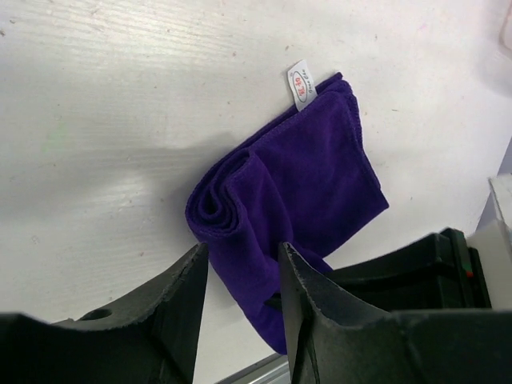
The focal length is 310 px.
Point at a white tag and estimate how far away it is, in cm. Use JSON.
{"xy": [301, 80], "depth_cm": 24.0}
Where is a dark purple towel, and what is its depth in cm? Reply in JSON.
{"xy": [299, 186], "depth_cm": 25.9}
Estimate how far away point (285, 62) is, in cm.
22.6
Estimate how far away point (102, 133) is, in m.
0.172
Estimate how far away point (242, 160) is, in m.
0.219
